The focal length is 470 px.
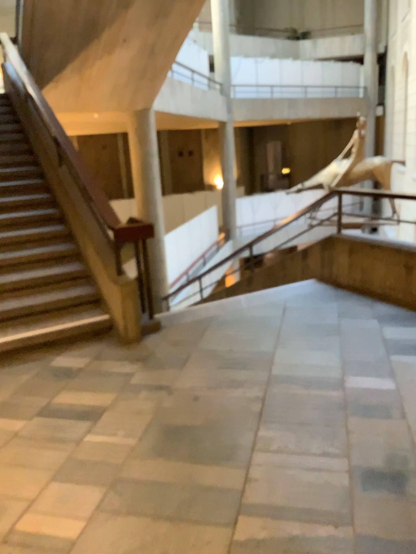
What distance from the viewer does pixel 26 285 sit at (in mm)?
4230

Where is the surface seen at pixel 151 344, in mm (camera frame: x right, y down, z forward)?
(-437, 578, 3701)

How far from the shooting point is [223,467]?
2.24 metres

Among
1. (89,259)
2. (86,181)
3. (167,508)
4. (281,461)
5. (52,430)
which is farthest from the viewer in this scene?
(86,181)

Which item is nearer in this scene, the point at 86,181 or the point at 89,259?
the point at 89,259

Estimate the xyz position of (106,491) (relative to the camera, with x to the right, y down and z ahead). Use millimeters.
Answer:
(-456, 997, 2121)

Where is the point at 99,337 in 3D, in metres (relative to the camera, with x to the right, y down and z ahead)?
(-0.89, 0.55, 3.87)

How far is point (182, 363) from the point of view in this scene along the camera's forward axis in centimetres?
333

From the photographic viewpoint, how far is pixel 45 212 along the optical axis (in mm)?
4805

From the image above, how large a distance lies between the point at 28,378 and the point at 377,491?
2.35 m

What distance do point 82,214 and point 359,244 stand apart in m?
2.58

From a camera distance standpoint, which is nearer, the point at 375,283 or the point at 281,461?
the point at 281,461

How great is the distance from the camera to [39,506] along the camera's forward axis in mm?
2061

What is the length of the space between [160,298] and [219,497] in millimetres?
2213

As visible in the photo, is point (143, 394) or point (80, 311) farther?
point (80, 311)

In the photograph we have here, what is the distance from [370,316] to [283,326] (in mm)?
757

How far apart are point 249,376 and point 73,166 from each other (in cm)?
245

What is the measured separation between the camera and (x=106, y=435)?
255 cm

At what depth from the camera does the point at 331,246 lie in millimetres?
4848

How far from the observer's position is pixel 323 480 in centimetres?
210

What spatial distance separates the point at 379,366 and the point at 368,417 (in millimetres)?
631

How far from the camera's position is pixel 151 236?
3729 millimetres

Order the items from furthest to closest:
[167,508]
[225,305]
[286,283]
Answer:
[286,283] → [225,305] → [167,508]
